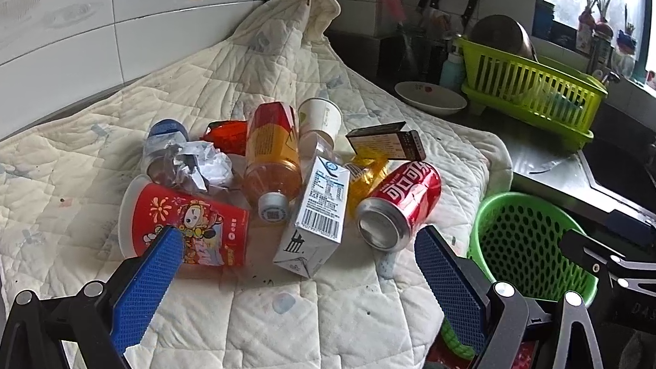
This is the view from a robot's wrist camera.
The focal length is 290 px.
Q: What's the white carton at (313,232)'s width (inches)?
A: It measures about 1.7 inches.
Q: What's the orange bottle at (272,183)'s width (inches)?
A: It measures about 2.3 inches.
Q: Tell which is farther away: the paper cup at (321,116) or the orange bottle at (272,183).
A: Looks like the paper cup.
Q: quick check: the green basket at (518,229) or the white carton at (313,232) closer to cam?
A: Looks like the white carton.
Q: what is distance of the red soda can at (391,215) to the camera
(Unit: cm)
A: It's 25.4 centimeters away.
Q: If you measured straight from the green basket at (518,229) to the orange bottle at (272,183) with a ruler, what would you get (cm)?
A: I'd say 47.9 centimeters.
